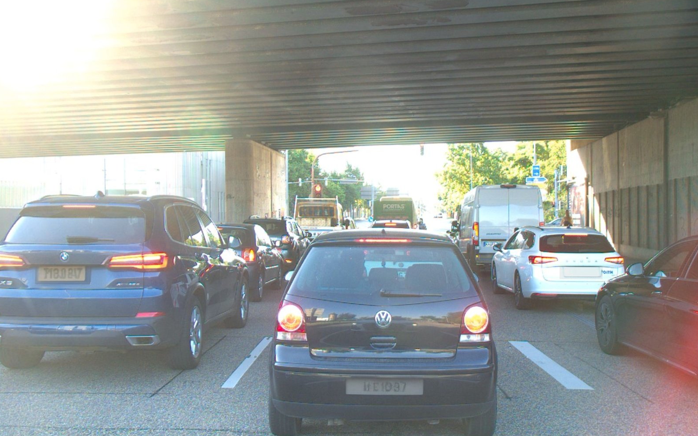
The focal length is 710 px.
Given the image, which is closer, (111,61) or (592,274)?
(592,274)

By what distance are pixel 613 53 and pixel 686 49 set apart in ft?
5.30

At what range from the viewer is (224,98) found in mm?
21934

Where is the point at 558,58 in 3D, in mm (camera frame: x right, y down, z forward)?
(4929, -3570, 16547)

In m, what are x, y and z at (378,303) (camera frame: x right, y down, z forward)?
(0.19, 0.54, 4.66)

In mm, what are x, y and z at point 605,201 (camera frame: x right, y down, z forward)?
(10564, -630, 28948)

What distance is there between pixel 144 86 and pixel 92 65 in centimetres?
246

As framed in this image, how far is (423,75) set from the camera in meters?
18.4

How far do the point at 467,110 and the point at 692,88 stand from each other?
7165 mm

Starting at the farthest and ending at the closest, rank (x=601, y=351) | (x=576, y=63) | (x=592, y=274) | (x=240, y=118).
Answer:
(x=240, y=118), (x=576, y=63), (x=592, y=274), (x=601, y=351)

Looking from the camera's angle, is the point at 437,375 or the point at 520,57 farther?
the point at 520,57

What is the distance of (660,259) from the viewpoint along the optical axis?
7.50 meters

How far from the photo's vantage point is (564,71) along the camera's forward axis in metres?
18.0

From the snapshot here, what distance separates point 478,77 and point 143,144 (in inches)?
854

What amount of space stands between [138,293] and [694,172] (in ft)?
57.4

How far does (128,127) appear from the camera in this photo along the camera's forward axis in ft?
93.8

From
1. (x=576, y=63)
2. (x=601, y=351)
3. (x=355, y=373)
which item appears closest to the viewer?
(x=355, y=373)

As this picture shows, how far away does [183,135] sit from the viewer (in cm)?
3212

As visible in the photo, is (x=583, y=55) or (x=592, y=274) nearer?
(x=592, y=274)

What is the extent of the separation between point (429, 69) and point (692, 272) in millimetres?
11751

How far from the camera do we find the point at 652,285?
288 inches

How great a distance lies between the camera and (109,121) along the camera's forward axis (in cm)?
2649

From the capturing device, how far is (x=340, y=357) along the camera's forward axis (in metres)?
4.65
